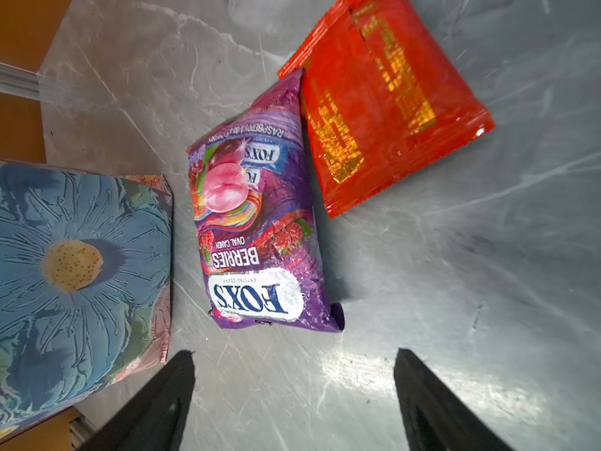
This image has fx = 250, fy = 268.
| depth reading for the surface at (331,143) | 0.143 m. |
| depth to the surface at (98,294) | 0.198 m. |
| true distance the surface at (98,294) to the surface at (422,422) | 0.230 m. |
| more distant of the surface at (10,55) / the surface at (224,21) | The surface at (10,55). |
